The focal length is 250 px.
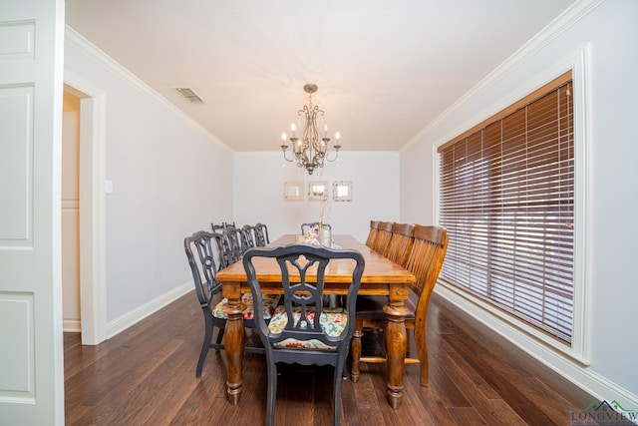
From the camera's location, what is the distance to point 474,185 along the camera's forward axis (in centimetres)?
276

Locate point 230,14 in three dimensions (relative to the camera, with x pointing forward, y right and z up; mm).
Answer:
(1656, -585, 1315)

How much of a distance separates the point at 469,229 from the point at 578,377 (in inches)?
60.3

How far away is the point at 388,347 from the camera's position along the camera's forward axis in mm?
1394

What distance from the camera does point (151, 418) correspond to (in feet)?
4.29

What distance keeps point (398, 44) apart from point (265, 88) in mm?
1334

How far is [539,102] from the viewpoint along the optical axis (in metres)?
1.92

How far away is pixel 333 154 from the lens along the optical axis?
17.0 feet

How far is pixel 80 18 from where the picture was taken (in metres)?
1.71

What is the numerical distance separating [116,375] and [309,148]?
2.46m

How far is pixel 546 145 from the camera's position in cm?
186

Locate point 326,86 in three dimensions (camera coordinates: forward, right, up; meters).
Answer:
(2.55, 0.08, 1.29)

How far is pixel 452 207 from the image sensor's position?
3227 millimetres

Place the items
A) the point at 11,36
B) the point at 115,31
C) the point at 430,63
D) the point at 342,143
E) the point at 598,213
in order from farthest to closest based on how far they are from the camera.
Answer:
1. the point at 342,143
2. the point at 430,63
3. the point at 115,31
4. the point at 598,213
5. the point at 11,36

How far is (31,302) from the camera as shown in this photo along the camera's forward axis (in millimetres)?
1138

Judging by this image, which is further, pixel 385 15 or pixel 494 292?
pixel 494 292

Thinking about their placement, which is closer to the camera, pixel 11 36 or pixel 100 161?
pixel 11 36

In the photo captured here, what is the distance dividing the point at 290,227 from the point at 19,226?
167 inches

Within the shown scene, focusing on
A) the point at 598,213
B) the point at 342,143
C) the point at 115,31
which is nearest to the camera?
the point at 598,213

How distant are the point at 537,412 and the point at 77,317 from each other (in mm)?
3491

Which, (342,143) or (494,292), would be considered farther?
(342,143)

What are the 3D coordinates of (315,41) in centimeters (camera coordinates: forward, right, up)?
(190, -3, 131)

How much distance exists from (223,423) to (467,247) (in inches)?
110
